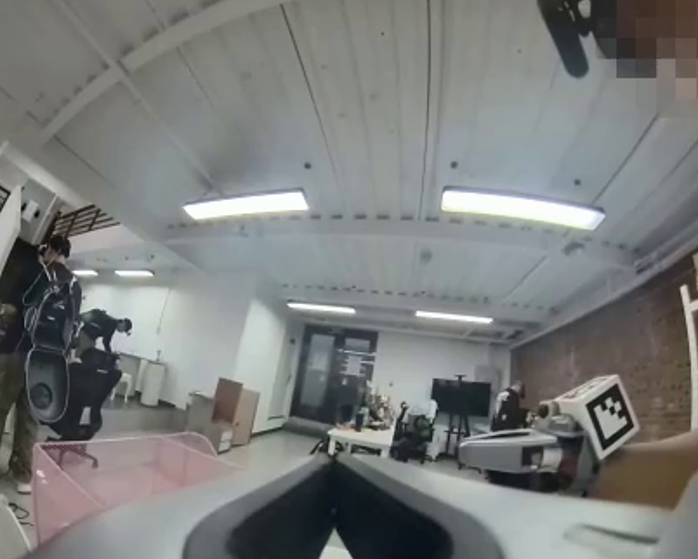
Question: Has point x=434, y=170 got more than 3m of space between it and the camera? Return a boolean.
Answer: False

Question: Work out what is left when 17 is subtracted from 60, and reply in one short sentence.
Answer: Subtracting 17 from 60 leaves 43.

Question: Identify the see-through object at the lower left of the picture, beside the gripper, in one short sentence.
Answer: It is a pink mesh bin or organizer.

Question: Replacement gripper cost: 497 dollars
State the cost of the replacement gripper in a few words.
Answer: 497 dollars.

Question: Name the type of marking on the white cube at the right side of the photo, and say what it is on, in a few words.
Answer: A black square marker, on the cube's face.

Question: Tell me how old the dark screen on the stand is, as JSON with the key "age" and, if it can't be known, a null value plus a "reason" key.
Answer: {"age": null, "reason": "The photo can't show how old the screen is."}

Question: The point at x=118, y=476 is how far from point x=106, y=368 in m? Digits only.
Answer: 2.12

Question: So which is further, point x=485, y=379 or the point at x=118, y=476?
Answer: point x=485, y=379

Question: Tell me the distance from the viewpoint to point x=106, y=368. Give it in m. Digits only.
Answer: 1.53

